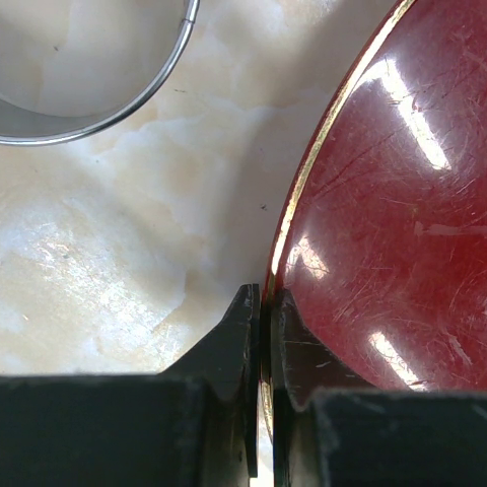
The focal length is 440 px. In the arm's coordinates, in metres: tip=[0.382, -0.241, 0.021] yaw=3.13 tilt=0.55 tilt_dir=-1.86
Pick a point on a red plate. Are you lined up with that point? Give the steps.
Red plate: at (479, 228)
Going straight down, the gripper lands at: (263, 297)
Gap right in the picture ≈ 0.078 m
Gap up in the picture ≈ 0.022 m
Picture right, in the arm's axes = (cos(yaw), sin(yaw)) = (cos(3.13), sin(3.13)) = (-1.000, 0.012)
Picture up, in the arm's axes = (-sin(yaw), cos(yaw)) = (-0.012, -1.000)
Move = gap right × picture right + gap up × picture up = 0.078 × (-1.000, 0.012) + 0.022 × (-0.012, -1.000) = (-0.078, -0.021) m
Goal = tip + move = (0.382, -0.241) + (-0.078, -0.021) = (0.304, -0.262) m
Distance to move = √((-0.078)² + (-0.021)²) = 0.081 m
Lined up (within 0.02 m)? 0.081 ≥ 0.02, so no
